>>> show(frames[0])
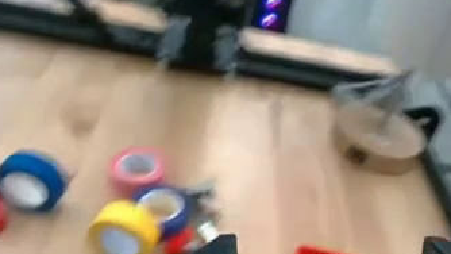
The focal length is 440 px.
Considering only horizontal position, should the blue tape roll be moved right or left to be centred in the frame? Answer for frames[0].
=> right
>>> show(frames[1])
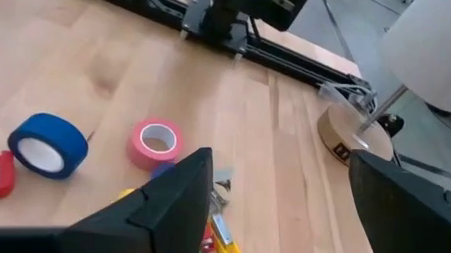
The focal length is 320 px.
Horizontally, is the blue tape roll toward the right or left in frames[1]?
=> left
